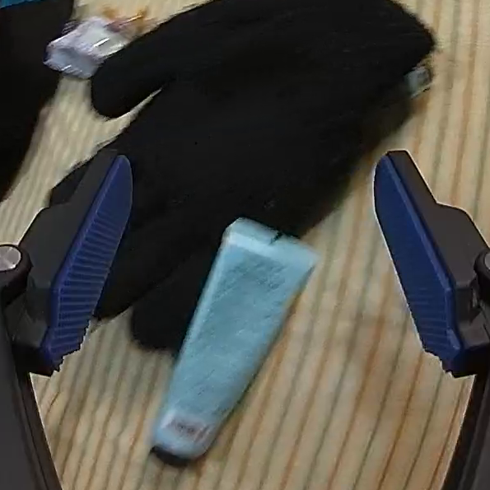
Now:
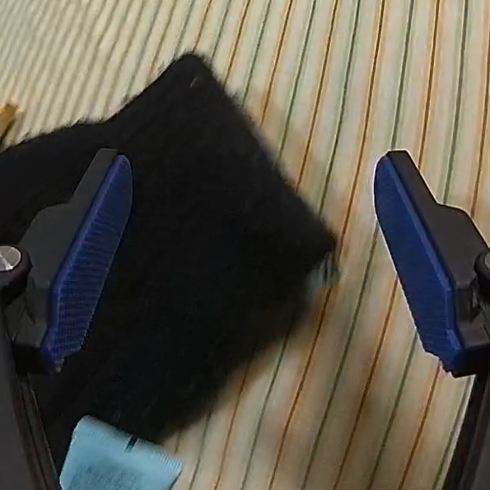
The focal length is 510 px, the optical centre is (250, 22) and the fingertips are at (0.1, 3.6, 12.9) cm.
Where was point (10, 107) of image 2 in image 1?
[142, 13]
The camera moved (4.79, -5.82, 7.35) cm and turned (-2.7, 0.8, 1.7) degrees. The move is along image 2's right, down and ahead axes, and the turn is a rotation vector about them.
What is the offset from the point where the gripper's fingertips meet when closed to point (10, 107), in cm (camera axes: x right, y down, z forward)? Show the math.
In image 1: (142, 13)
Lens distortion: too large to triangulate
Depth by eye ≈ 22.8 cm
Right of the camera ≈ -11.8 cm
Down from the camera ≈ 4.1 cm
Offset = (right, down, depth) - fingertips = (-11.8, 4.1, 22.8) - (0.1, 3.6, 12.9) = (-11.9, 0.5, 9.9) cm
Between the fingers? no
